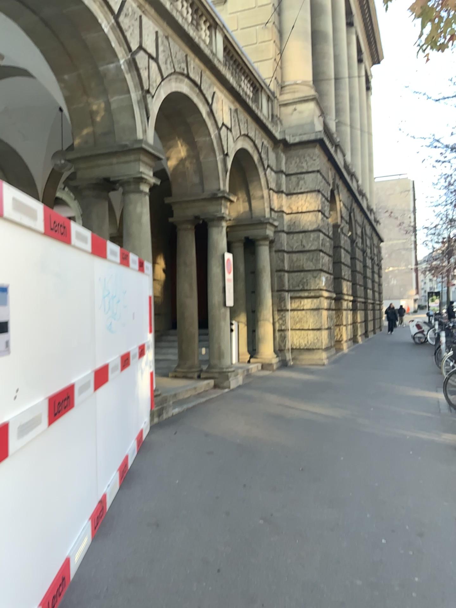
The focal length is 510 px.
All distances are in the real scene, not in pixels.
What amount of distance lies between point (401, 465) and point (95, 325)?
3115 millimetres

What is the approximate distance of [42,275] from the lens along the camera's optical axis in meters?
2.51

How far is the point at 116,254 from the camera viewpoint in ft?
15.5

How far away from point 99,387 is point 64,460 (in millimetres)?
931

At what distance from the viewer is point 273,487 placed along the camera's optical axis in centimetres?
426

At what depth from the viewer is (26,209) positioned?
226cm

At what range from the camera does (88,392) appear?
135 inches

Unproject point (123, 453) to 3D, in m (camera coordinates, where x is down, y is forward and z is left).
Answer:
(1.46, 4.74, 0.97)

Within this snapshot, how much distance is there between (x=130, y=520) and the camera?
3660 mm

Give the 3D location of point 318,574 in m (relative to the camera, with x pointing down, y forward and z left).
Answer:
(1.60, 2.94, -0.53)

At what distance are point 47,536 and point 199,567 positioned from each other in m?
0.95

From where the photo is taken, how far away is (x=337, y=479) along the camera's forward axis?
14.4 feet

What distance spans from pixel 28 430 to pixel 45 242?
36.1 inches

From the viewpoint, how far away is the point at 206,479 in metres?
4.43

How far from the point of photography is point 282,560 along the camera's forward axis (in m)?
3.09

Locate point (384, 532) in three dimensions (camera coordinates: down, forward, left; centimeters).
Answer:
(159, 345, -107)
